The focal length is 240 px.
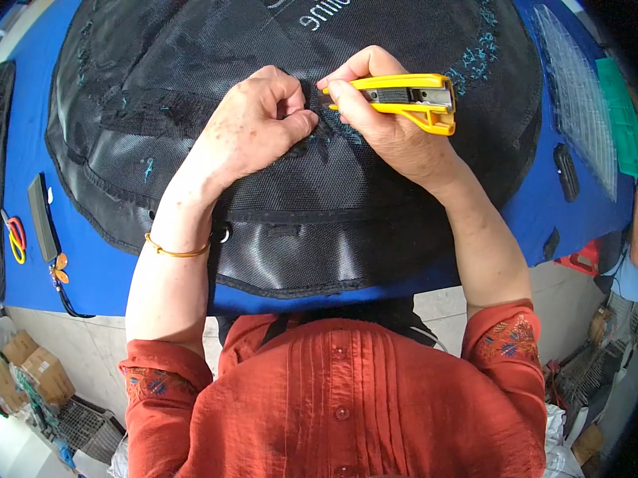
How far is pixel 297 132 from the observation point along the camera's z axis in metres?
0.190

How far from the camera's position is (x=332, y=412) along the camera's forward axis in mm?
172

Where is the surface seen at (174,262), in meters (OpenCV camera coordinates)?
(-0.130, 0.020, 0.193)

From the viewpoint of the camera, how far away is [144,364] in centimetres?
17.7

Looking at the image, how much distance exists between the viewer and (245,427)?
145mm

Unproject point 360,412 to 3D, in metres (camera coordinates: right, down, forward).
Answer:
(0.041, 0.151, 0.173)

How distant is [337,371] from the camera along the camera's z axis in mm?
202

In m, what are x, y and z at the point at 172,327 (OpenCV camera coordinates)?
(-0.155, 0.094, 0.213)

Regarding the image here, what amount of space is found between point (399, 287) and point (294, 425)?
0.199m

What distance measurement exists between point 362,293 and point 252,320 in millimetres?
198

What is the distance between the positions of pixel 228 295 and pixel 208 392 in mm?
129

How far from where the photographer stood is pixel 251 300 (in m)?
0.279

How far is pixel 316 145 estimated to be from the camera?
0.758ft

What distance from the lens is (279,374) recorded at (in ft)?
0.624

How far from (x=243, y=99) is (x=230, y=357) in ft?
1.174

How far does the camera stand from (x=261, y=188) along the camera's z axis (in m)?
0.245

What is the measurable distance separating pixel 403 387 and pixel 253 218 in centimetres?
22.6
